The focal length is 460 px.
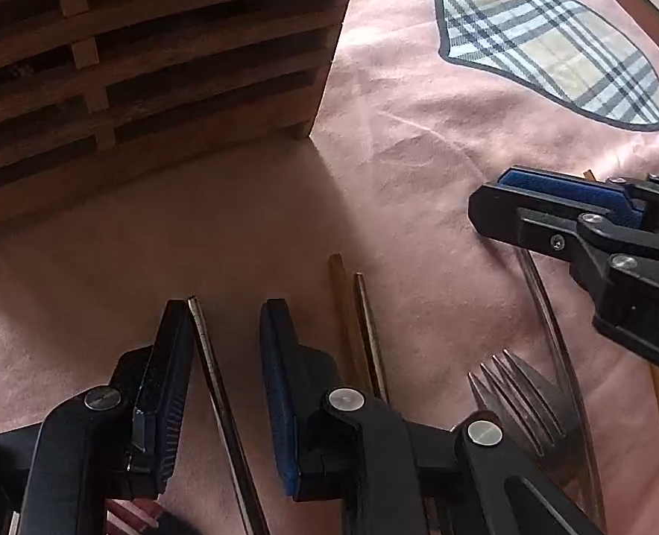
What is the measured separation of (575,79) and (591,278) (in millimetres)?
169

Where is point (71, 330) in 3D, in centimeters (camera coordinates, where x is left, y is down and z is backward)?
(7.0, 2.0, -11.3)

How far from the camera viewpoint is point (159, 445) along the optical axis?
0.07 meters

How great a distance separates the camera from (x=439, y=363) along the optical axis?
13.8cm

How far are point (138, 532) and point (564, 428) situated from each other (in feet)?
0.43

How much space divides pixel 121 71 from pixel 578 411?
0.18m

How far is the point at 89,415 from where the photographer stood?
6.9cm

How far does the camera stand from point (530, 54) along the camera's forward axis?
218 millimetres

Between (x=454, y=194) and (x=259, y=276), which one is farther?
(x=454, y=194)

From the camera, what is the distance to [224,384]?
12.0 centimetres

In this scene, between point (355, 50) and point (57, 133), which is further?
point (355, 50)

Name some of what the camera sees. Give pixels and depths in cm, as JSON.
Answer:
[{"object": "slatted wooden utensil holder", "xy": [65, 27], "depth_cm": 7.2}, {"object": "thin metal chopstick", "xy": [221, 409], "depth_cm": 11.7}, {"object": "fork", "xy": [519, 401], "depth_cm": 13.7}]

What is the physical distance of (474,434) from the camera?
78 millimetres

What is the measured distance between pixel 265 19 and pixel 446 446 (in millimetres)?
104

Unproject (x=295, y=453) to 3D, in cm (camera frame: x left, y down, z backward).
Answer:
(0.4, 3.2, -7.5)

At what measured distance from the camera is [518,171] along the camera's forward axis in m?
0.16

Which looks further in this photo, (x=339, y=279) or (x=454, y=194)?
(x=454, y=194)

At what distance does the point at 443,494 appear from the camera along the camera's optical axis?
0.07m
